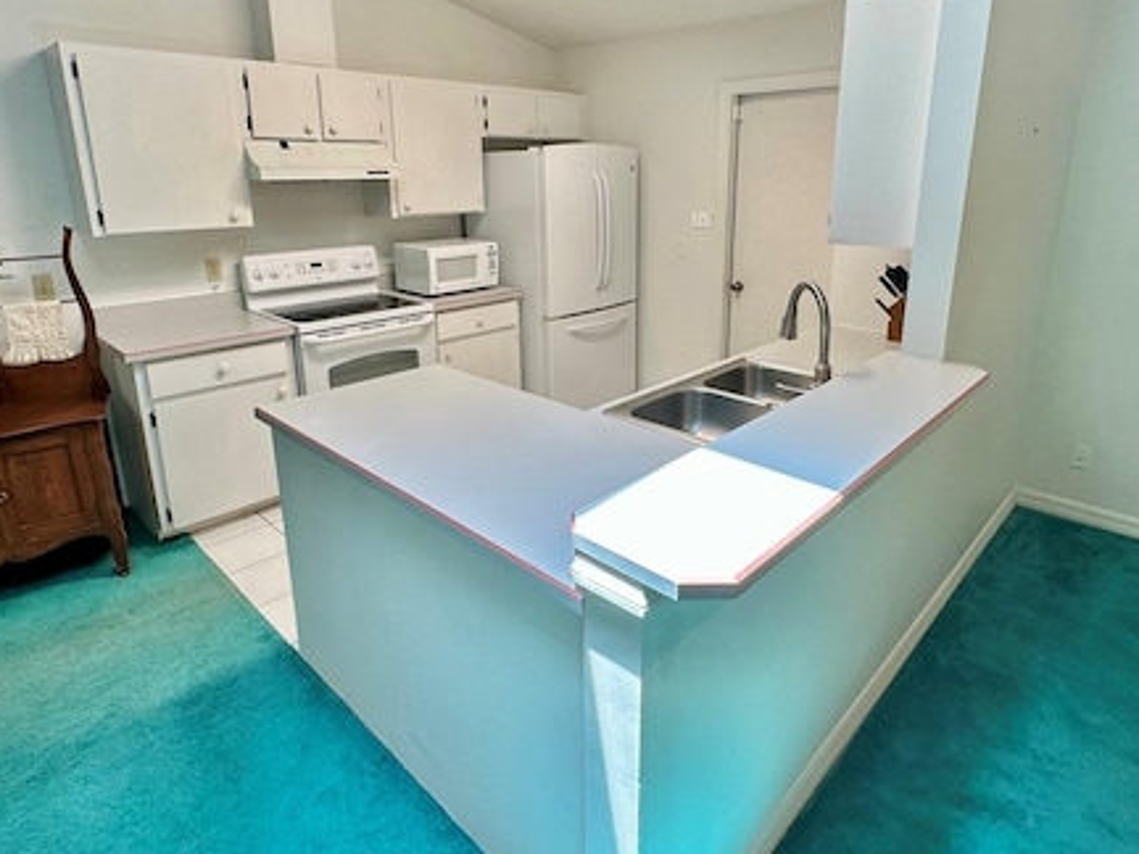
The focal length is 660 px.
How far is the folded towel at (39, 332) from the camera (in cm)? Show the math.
Edges: (0, 350), (79, 350)
Physical size ≈ 32.1 cm
Size in the image = 79 - 0 = 79 px
Depth = focal length · physical size / size in the image = 660 · 32.1 / 79 = 268.2 cm
